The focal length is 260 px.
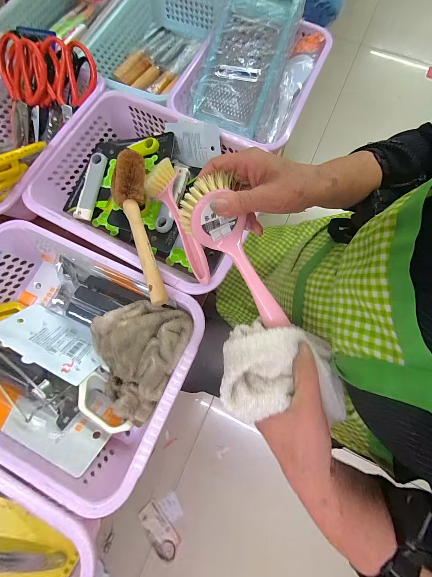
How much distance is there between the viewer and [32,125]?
482mm

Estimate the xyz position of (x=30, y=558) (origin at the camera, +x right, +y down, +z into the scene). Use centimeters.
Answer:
(-20.9, 30.2, 37.4)

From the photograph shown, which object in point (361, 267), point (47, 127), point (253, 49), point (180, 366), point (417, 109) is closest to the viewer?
point (361, 267)

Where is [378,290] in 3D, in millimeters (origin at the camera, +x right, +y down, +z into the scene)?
(126, -1, 197)

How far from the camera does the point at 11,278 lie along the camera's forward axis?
1.460 feet

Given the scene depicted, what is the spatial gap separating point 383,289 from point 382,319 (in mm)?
24

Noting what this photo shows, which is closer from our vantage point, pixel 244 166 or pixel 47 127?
pixel 244 166

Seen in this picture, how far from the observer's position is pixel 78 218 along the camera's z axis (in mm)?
439

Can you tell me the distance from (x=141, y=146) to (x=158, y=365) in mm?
349

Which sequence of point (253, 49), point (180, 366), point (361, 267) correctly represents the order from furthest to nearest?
point (253, 49)
point (180, 366)
point (361, 267)

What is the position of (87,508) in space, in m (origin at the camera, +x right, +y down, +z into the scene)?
(-0.133, 0.226, 0.331)

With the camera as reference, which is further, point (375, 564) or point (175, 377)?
point (175, 377)

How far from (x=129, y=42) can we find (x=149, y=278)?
562 millimetres

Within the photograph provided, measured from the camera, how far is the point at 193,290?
360 mm

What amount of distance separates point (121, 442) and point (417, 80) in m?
1.778

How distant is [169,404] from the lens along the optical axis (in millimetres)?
348

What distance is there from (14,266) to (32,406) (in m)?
0.208

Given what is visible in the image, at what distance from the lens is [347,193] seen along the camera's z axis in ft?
0.838

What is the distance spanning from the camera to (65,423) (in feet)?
1.278

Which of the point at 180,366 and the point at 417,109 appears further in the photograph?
the point at 417,109

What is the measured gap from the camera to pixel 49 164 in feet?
1.362

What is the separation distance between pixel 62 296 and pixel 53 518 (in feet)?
0.866

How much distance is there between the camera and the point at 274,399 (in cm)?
23.8
